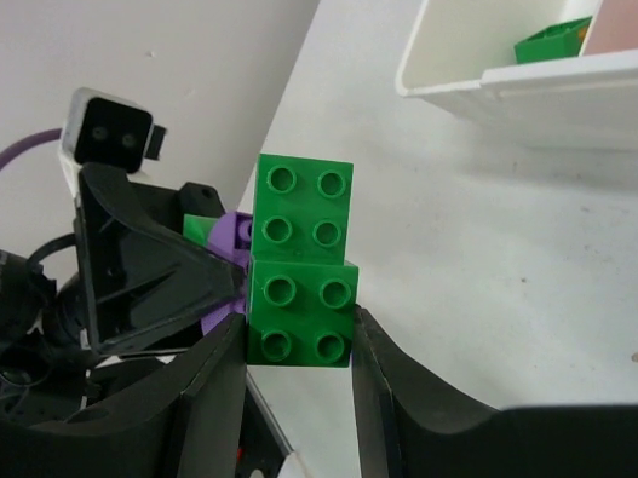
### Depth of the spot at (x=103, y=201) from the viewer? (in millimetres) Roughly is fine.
about 234 mm

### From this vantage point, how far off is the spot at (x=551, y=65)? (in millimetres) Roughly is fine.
about 175 mm

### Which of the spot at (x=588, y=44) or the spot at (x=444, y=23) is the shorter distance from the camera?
the spot at (x=588, y=44)

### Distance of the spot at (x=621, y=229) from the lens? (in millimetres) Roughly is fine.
about 231 mm

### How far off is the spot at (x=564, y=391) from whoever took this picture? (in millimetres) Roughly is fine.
about 230 mm

